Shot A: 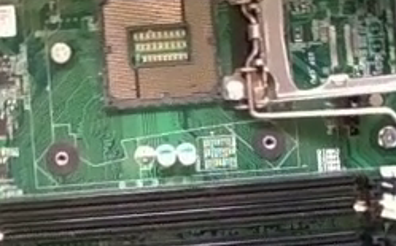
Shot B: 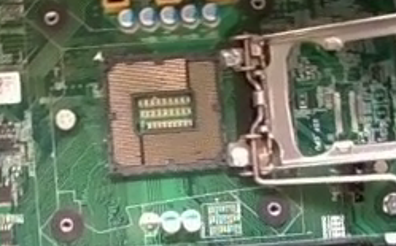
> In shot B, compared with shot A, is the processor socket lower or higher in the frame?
lower
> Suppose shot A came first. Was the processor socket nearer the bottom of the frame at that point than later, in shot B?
no
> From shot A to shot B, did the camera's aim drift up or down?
up
